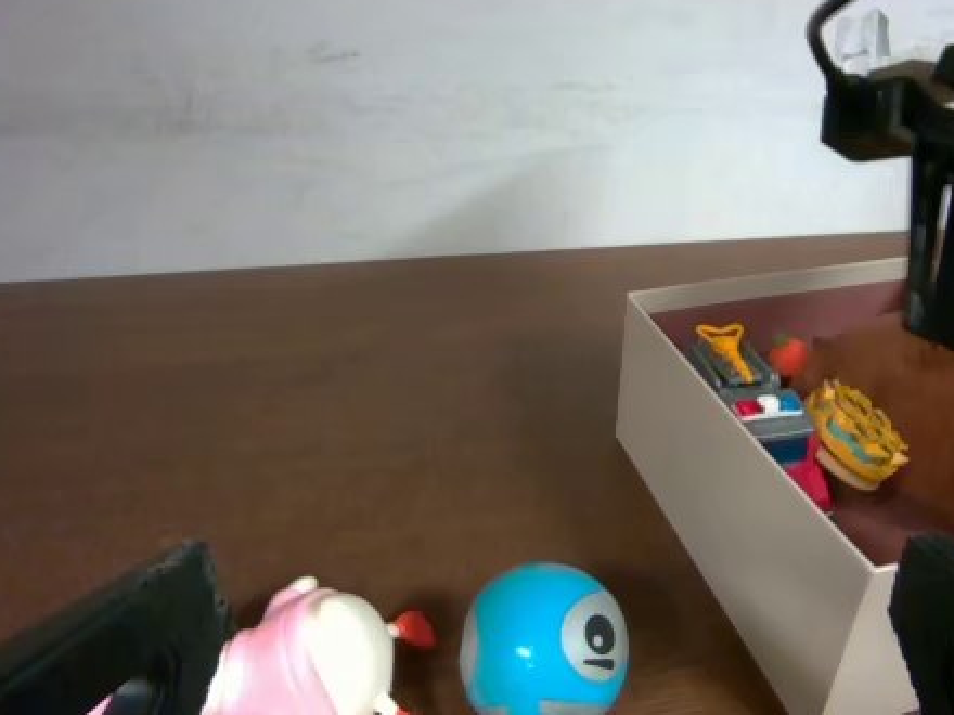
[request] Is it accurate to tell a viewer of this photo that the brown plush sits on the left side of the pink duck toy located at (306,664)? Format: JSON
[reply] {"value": "no"}
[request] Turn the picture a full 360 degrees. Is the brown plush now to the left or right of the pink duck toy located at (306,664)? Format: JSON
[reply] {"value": "right"}
